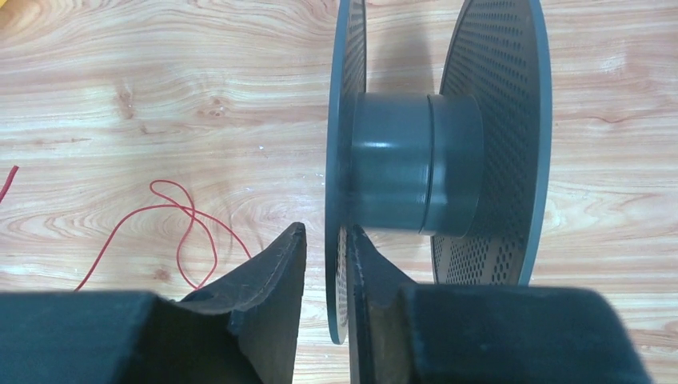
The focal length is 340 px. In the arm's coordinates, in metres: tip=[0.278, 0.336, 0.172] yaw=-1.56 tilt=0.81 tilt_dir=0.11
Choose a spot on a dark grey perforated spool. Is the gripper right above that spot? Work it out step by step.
Dark grey perforated spool: pixel (439, 156)
Spot straight below the gripper: (351, 198)
Offset right in the picture ~ 0.051 m
Offset up in the picture ~ 0.031 m
Picture right, in the arm's axes = (cos(yaw), sin(yaw)) = (cos(-1.56), sin(-1.56)) = (0.011, -1.000)
Picture up, in the arm's axes = (-sin(yaw), cos(yaw)) = (1.000, 0.011)
Move = offset right * picture right + offset up * picture up = 0.051 * (0.011, -1.000) + 0.031 * (1.000, 0.011) = (0.032, -0.051) m
New position = tip + move = (0.278, 0.336) + (0.032, -0.051) = (0.310, 0.285) m
Length of the move = sqrt(0.032**2 + (-0.051)**2) = 0.060 m
Lined up (within 0.02 m)? 0.060 >= 0.02, so no
